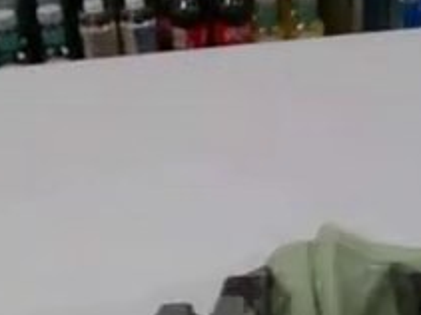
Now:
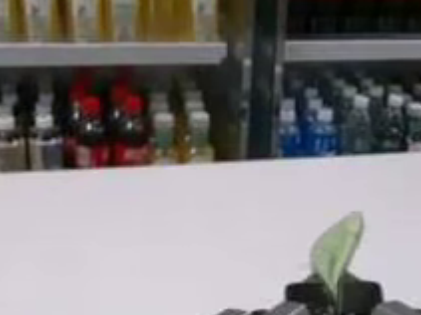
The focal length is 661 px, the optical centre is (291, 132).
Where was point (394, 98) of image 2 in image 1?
out of view
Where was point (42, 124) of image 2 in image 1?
[133, 5]
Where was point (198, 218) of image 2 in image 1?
[315, 122]
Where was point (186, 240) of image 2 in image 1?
[299, 157]
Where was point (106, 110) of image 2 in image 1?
out of view
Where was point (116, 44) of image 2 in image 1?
out of view
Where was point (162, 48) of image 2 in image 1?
out of view
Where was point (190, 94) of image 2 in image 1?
out of view
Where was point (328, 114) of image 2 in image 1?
out of view
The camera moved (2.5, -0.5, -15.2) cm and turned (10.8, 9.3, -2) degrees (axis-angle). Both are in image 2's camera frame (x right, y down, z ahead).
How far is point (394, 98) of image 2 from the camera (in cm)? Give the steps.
Same point in image 1: out of view, so can't triangulate
Estimated depth ≈ 142.3 cm
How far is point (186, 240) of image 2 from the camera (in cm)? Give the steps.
Same point in image 1: (299, 157)
Lens distortion: small
With the camera's turn undone = (299, 157) rotated by (-10.8, -9.3, 2) degrees = (186, 284)
Parallax in y = 284 - 240 = 44 px
Pixels from centre = 284 - 132 = 152 px
Depth = (focal length · move down - pixels from centre · move ahead) / parallax = (661 · (-0.5) - 152 · (-15.2)) / 44 = (-330.5 - (-2310.4)) / 44 = 1979.9 / 44 = 45.0 cm
